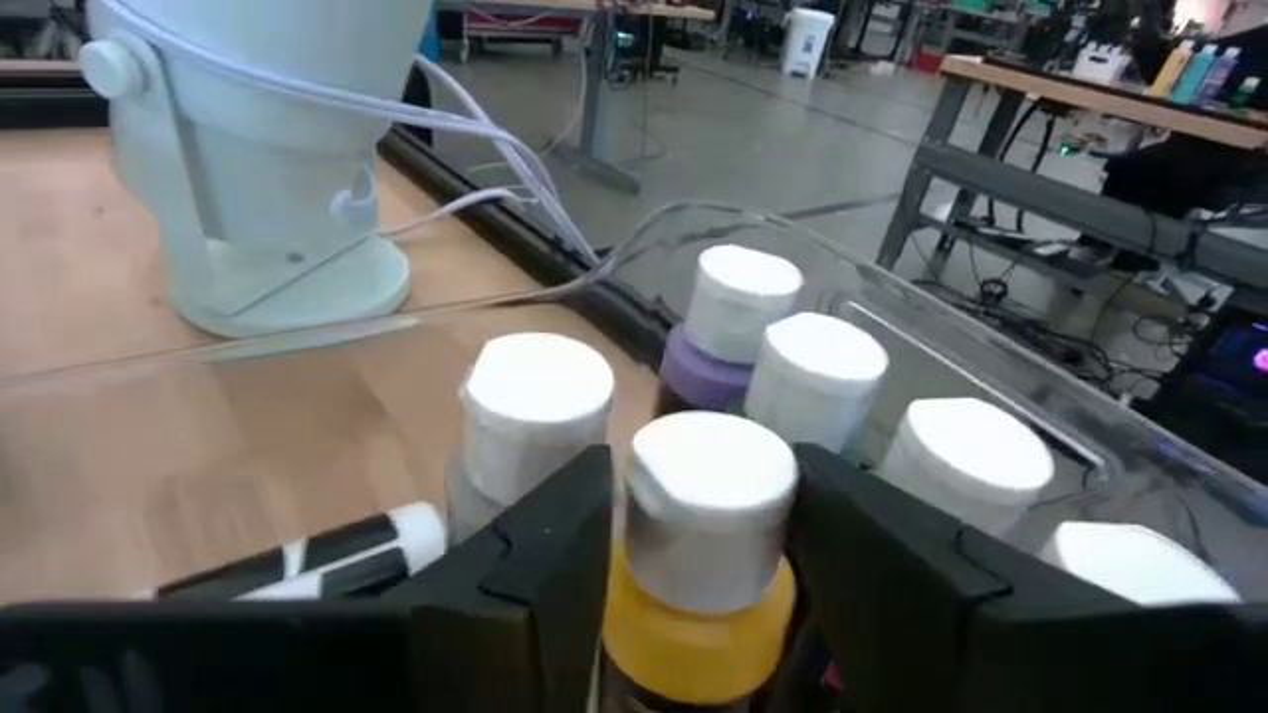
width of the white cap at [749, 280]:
2.3 cm
